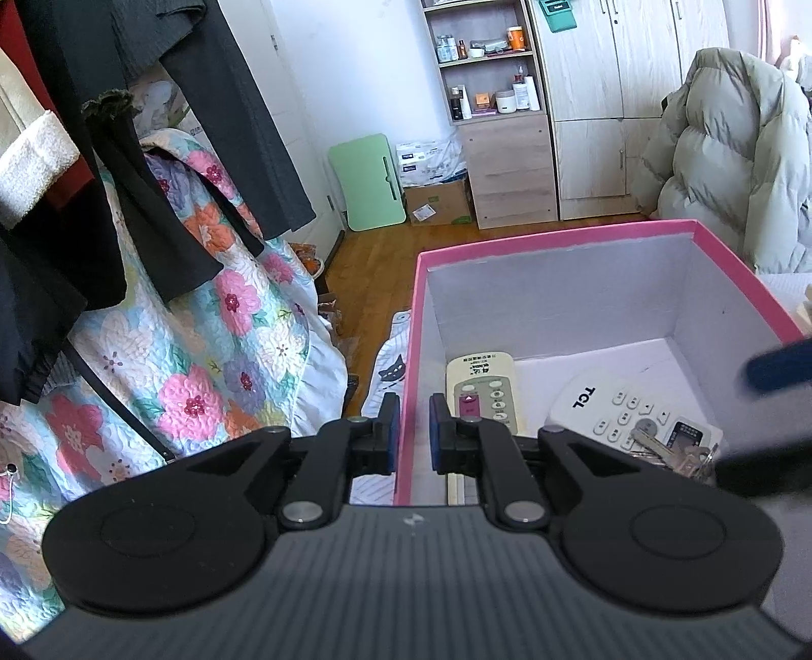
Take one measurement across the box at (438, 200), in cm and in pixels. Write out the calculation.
Actual size ≈ 24.0 cm
Edges: (436, 184), (443, 224)
Apparent size = √((443 − 436)² + (224 − 184)²) = 41 px
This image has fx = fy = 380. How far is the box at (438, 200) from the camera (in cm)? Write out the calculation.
Distance from the camera = focal length × actual size ÷ apparent size = 380 × 24.0 ÷ 41 = 222.4 cm
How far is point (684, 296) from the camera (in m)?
0.239
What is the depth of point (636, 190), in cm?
116.7
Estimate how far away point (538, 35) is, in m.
1.330
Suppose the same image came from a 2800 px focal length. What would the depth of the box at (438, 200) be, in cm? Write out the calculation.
Distance from the camera = focal length × actual size ÷ apparent size = 2800 × 24.0 ÷ 41 = 1639.0 cm
